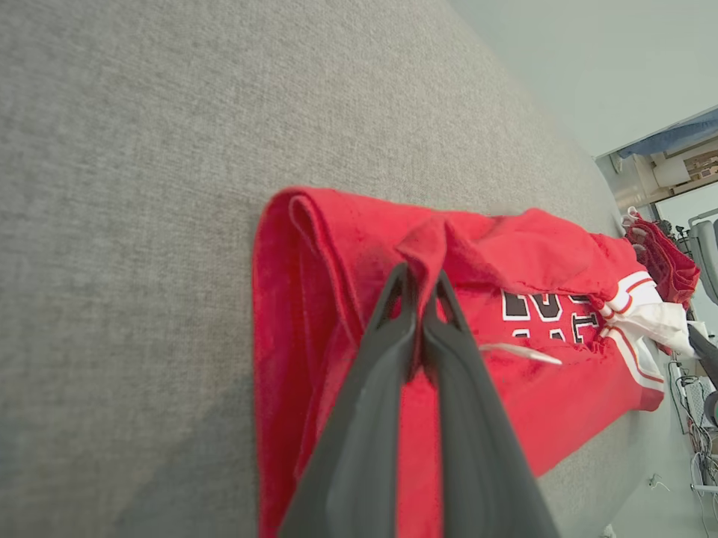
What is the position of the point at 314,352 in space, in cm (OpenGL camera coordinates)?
(-1.4, -2.6, -11.8)

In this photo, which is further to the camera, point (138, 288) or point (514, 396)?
point (514, 396)

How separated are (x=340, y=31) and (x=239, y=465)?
17.9cm

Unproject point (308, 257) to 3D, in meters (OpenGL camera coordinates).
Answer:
(-0.016, 0.004, -0.123)

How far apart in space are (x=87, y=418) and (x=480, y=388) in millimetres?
84

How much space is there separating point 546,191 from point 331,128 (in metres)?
0.236

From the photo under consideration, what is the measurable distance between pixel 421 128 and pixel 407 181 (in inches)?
1.59

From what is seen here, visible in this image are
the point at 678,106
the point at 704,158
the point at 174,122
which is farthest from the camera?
the point at 704,158

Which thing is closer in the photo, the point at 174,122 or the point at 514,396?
the point at 174,122

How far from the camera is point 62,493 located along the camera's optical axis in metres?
0.080

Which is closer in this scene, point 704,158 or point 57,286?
point 57,286

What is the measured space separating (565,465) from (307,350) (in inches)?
8.72

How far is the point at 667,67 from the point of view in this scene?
0.719 meters

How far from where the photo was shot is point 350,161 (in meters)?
0.150

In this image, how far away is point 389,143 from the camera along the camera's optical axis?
17.0 cm

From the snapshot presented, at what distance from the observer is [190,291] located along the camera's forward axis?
0.103m

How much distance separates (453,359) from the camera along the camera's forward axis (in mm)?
72

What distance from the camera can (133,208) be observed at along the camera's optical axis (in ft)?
0.322

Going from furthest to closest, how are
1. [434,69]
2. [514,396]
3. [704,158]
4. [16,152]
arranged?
1. [704,158]
2. [434,69]
3. [514,396]
4. [16,152]

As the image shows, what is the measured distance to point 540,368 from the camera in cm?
20.4

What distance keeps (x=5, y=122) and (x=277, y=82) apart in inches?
3.12

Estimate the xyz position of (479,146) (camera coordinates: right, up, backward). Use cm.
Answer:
(8.0, 8.2, -23.3)

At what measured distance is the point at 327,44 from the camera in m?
0.159
